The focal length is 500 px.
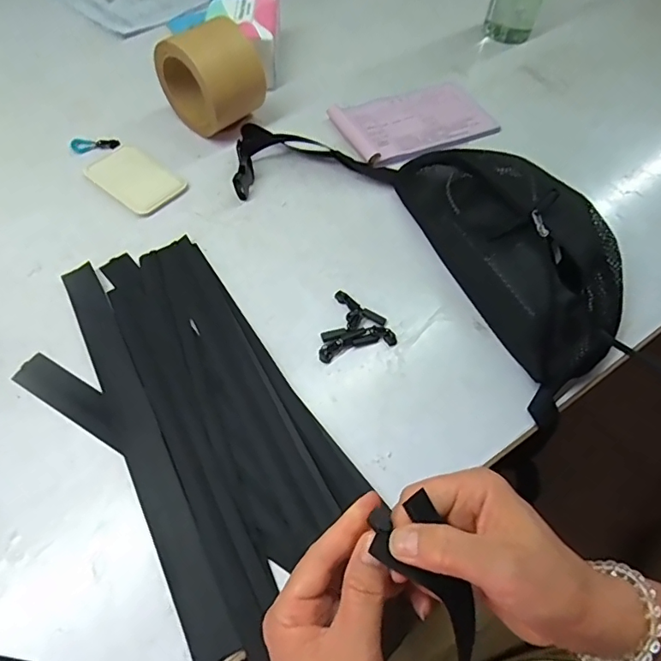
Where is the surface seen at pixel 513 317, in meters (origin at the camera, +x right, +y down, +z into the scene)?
(0.159, -0.012, 0.434)

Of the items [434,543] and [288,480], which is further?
[288,480]

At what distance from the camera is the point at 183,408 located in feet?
1.347

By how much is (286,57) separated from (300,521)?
0.700m

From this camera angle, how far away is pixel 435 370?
0.445 metres

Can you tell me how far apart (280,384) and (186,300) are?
0.415 feet

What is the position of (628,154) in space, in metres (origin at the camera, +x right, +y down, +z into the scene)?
(0.399, -0.235, 0.665)

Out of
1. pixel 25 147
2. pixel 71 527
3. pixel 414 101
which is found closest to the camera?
pixel 71 527

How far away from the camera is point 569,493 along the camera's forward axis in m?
1.296

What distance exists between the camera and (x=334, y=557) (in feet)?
0.892

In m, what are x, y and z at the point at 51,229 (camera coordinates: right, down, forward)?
(-0.286, -0.103, 0.510)

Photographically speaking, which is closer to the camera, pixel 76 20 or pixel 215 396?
pixel 215 396

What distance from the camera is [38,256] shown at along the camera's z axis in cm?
49.2

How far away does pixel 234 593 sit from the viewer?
0.342 meters

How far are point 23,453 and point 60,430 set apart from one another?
0.030 m

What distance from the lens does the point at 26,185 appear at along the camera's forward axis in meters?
0.537

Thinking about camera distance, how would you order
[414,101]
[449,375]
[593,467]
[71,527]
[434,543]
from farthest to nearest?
[593,467]
[414,101]
[449,375]
[71,527]
[434,543]

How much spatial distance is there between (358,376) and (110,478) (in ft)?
0.699

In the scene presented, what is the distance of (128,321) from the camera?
1.485 ft

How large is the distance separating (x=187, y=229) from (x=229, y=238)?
46 millimetres

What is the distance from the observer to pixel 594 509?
1.271 metres

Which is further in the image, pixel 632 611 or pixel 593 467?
pixel 593 467

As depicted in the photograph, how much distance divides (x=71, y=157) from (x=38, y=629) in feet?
1.538
